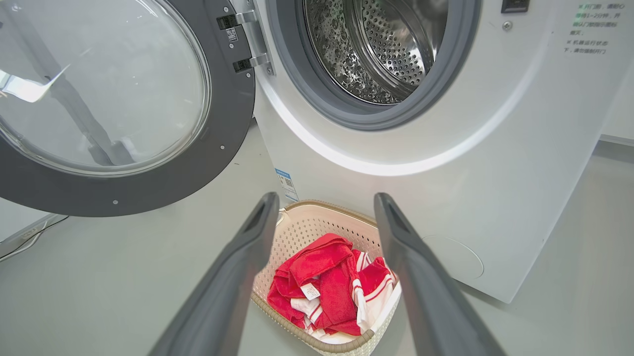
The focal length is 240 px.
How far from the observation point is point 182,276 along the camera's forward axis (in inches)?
22.94

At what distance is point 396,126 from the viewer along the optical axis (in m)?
0.343

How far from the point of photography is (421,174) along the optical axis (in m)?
0.333

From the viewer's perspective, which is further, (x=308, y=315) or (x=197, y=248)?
(x=197, y=248)

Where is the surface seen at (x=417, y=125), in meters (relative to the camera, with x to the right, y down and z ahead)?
(0.136, -0.066, 0.319)

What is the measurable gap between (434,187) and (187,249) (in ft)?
2.055

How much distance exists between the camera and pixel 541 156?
0.226m

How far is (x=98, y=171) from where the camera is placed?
0.323 meters

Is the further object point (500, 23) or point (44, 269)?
point (44, 269)

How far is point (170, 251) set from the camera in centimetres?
66.5

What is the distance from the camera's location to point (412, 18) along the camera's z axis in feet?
1.774

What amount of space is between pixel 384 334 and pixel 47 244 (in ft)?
3.630

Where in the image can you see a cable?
(29,237)

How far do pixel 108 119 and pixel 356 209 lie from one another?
1.364ft

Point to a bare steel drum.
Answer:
(376, 49)

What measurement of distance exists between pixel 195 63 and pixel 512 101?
385mm

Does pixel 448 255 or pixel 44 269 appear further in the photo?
pixel 44 269

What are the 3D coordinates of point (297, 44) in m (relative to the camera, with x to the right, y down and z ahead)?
(-0.025, -0.222, 0.412)

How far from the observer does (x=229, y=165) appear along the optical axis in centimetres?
97.6
